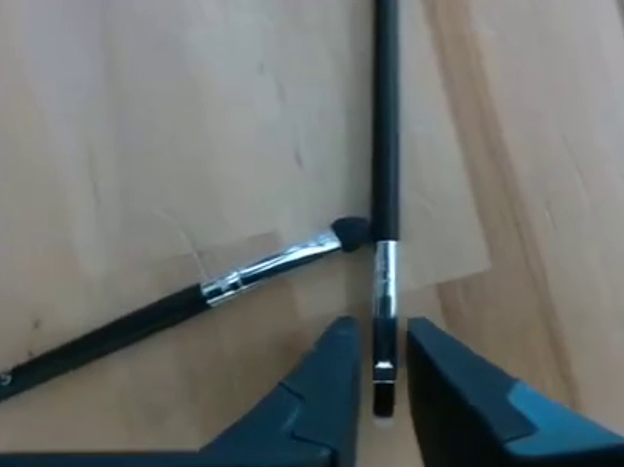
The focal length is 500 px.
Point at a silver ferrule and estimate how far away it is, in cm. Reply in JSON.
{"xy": [246, 277], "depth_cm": 10.6}
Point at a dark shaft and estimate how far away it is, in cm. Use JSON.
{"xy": [168, 311], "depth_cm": 10.5}
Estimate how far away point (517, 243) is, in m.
0.11
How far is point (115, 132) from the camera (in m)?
0.11
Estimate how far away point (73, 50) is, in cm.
10.5
